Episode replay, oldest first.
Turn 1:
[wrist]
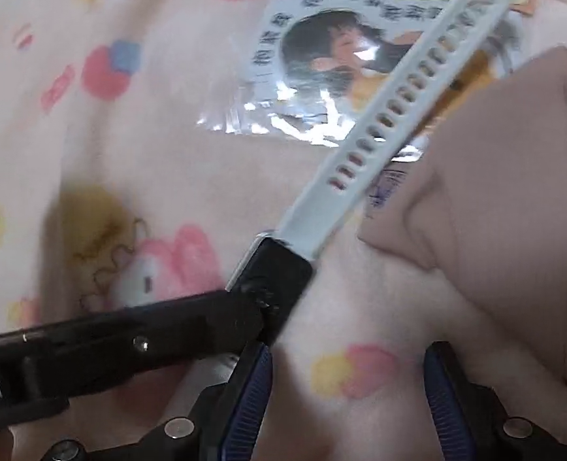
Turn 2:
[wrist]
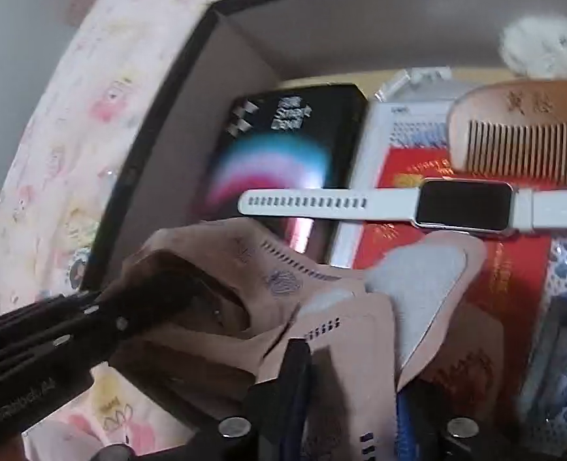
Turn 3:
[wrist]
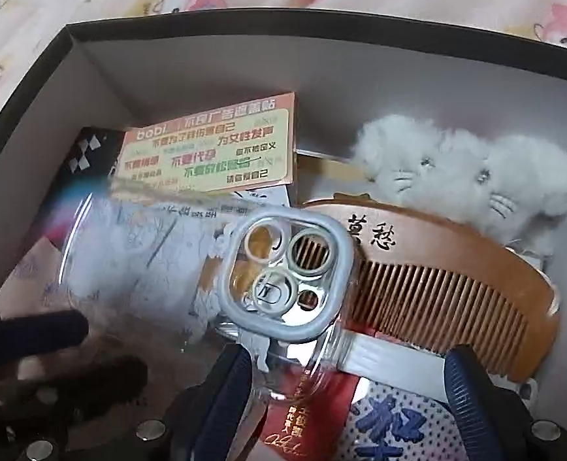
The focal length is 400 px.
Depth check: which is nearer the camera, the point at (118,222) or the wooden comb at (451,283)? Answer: wooden comb at (451,283)
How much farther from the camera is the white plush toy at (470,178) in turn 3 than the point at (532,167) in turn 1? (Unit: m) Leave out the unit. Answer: 0.064
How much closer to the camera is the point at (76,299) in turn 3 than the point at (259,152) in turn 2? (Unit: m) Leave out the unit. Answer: 0.060
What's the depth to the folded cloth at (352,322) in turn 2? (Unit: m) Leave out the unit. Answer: 0.113
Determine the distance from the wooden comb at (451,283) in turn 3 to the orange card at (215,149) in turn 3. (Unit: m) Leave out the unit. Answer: 0.128
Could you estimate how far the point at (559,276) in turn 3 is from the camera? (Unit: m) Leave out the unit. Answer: 0.136
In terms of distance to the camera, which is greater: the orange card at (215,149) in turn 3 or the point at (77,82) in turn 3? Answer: point at (77,82) in turn 3
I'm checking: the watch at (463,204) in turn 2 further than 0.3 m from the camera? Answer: nope
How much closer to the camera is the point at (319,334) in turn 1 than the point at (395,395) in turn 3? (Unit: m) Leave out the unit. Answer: 0.041
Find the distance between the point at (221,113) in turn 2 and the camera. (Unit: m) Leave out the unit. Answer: 0.285
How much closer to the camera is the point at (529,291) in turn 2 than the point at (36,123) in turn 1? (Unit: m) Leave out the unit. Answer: 0.039
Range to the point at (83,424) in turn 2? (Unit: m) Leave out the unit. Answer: 0.348
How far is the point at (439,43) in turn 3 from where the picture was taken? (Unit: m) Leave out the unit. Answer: 0.133
